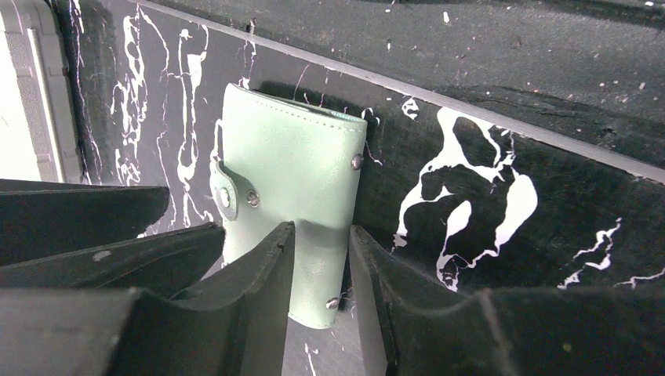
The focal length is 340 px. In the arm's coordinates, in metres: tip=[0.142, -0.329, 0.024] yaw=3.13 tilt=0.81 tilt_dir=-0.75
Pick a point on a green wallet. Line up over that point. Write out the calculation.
Green wallet: at (285, 178)
Spot straight below the gripper: (321, 231)
Offset right in the picture: about -0.016 m
Offset up in the picture: about 0.023 m
Picture right, in the arm's axes = (cos(yaw), sin(yaw)) = (cos(3.13), sin(3.13)) = (-1.000, 0.012)
Picture up, in the arm's axes = (-sin(yaw), cos(yaw)) = (-0.012, -1.000)
Move = offset right * picture right + offset up * picture up = -0.016 * (-1.000, 0.012) + 0.023 * (-0.012, -1.000) = (0.016, -0.023) m
Goal = tip + move = (0.142, -0.329) + (0.016, -0.023) = (0.158, -0.352) m
Length of the move = sqrt(0.016^2 + (-0.023)^2) = 0.028 m
Lined up before the move (within 0.02 m)? 0.028 >= 0.02, so no
